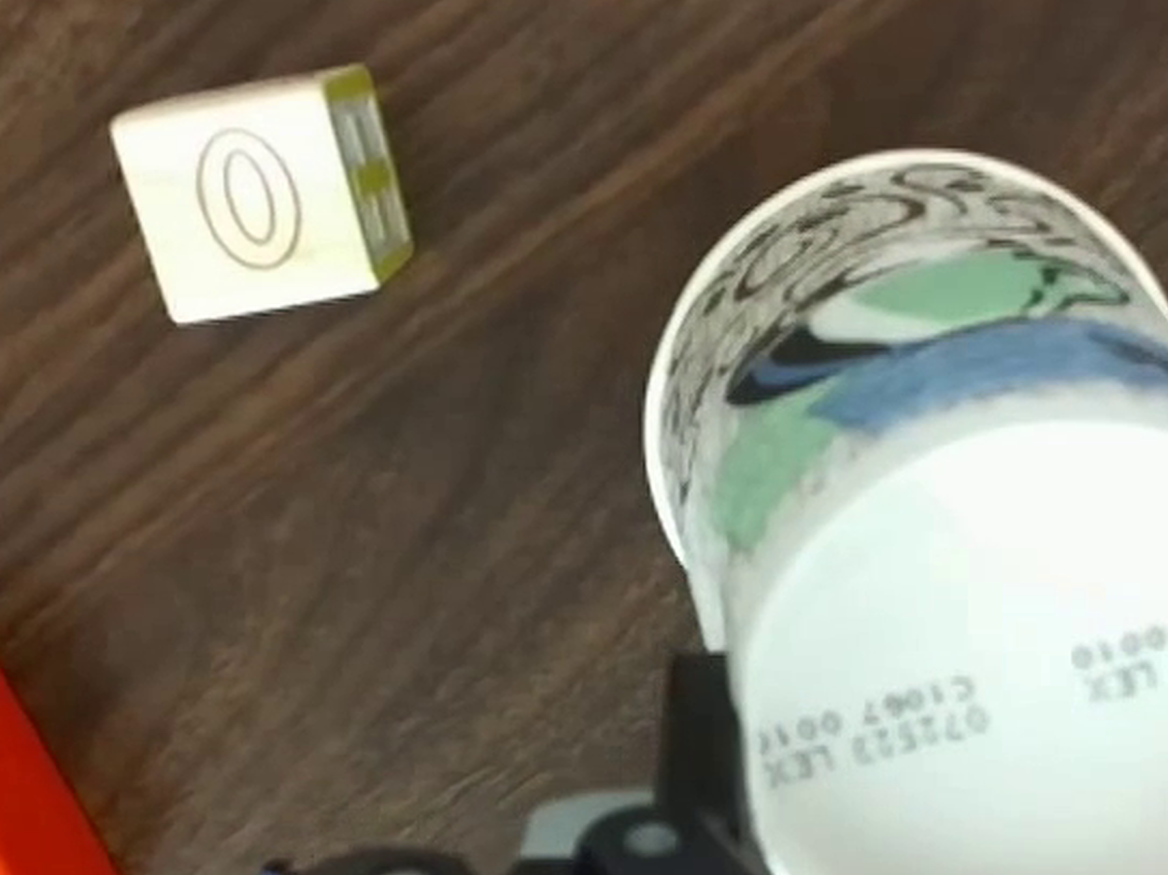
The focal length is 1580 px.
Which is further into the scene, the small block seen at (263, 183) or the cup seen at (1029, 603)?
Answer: The small block.
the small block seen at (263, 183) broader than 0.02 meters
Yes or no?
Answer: Yes.
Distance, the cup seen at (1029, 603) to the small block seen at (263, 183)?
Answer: Roughly 5.1 inches.
